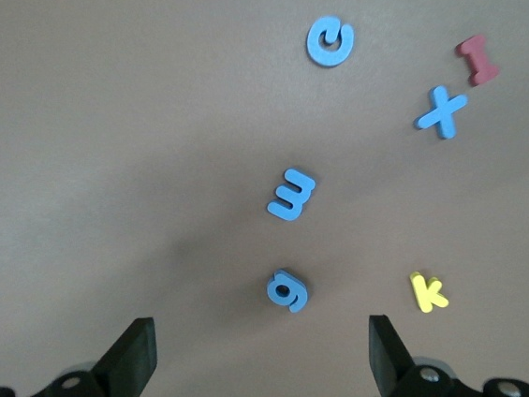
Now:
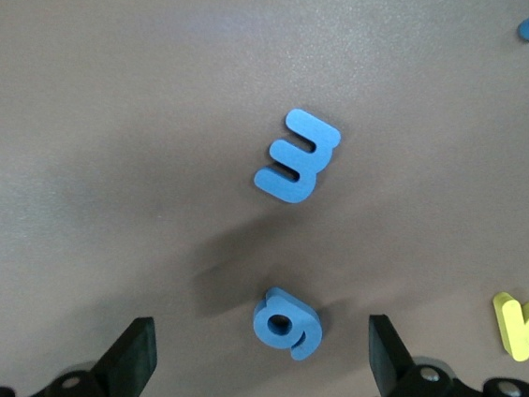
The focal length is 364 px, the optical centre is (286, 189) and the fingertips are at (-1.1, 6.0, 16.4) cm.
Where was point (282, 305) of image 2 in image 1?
[284, 279]
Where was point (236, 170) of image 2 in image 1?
[256, 202]
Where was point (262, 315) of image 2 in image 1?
[272, 285]
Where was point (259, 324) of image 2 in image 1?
[270, 290]
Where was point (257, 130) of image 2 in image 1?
[268, 180]
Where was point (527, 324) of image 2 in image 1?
[429, 289]
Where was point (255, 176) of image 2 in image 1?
[267, 205]
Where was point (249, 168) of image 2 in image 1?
[264, 201]
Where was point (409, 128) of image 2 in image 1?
[355, 177]
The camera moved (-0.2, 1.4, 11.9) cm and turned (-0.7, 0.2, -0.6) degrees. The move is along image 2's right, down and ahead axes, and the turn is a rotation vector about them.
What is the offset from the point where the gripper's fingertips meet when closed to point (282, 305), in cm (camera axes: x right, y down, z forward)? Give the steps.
Same point in image 1: (284, 279)
Lens distortion: small
Corrected for the turn = (284, 279) rotated by (0.7, -0.2, 0.6) degrees = (282, 274)
Disparity in y = 274 − 305 = -31 px
Pixels from centre = 274 − 189 = 85 px
Depth = (focal length × move down − pixels from centre × move ahead) / disparity = (364 × 1.4 − 85 × 11.9) / (-31) = (509.6 − 1011.5) / (-31) = -501.9 / (-31) = 16.2 cm
Right of the camera = (x − centre x) × depth / focal length = (282 − 286) × 16.2 / 364 = -0.2 cm
Down from the camera = (y − centre y) × depth / focal length = (305 − 189) × 16.2 / 364 = 5.2 cm
From the fingertips = (right, down, depth) − fingertips = (-0.2, 5.2, 16.2) − (-1.1, 6.0, 16.4) = (0.9, -0.8, -0.2) cm
Between the fingers? yes
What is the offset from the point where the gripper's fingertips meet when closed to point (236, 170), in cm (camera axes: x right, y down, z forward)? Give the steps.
Same point in image 1: (256, 202)
Lens distortion: small
Corrected for the turn = (256, 202) rotated by (0.7, -0.2, 0.6) degrees = (255, 197)
Disparity in y = 197 − 170 = 27 px
Pixels from centre = 197 − 189 = 8 px
Depth = (focal length × move down − pixels from centre × move ahead) / disparity = (364 × 1.4 − 8 × 11.9) / 27 = (509.6 − 95.2) / 27 = 414.4 / 27 = 15.3 cm
Right of the camera = (x − centre x) × depth / focal length = (236 − 286) × 15.3 / 364 = -2.1 cm
Down from the camera = (y − centre y) × depth / focal length = (170 − 189) × 15.3 / 364 = -0.8 cm
From the fingertips = (right, down, depth) − fingertips = (-2.1, -0.8, 15.3) − (-1.1, 6.0, 16.4) = (-1.0, -6.8, -1.1) cm
Between the fingers? no
